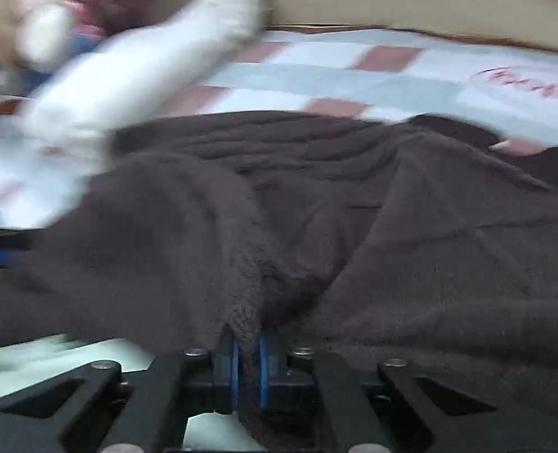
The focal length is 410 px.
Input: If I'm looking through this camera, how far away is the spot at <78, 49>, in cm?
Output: Roughly 66.7 centimetres.
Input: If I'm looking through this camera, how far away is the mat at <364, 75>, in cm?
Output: Roughly 42.2 centimetres.
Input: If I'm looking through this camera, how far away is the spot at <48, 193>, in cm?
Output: Roughly 48.7 centimetres.
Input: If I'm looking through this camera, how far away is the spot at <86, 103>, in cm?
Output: Roughly 49.3 centimetres.
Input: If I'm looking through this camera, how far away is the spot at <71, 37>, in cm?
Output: Roughly 65.2 centimetres.
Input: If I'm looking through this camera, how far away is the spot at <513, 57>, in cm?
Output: Roughly 36.5 centimetres.
